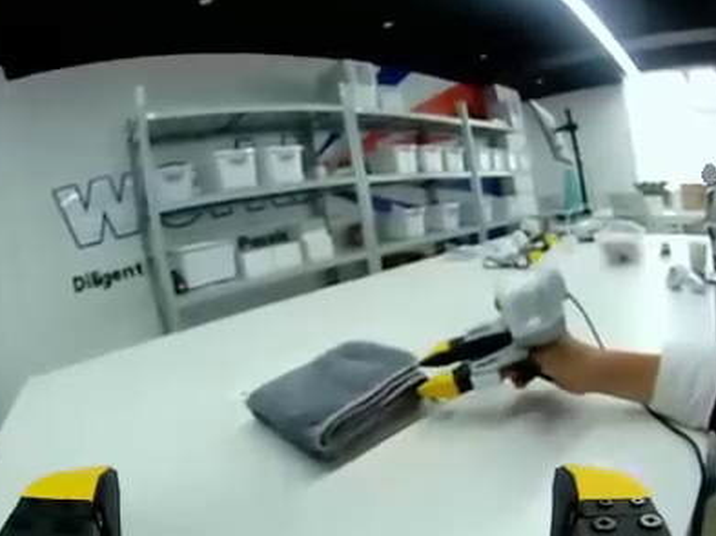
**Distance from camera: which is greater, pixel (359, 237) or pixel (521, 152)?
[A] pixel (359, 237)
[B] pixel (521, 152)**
B

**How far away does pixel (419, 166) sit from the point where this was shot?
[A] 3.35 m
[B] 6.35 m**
A

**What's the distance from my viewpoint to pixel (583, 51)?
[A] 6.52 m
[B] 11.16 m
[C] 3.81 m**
C

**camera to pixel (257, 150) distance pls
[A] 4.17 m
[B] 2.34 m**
B

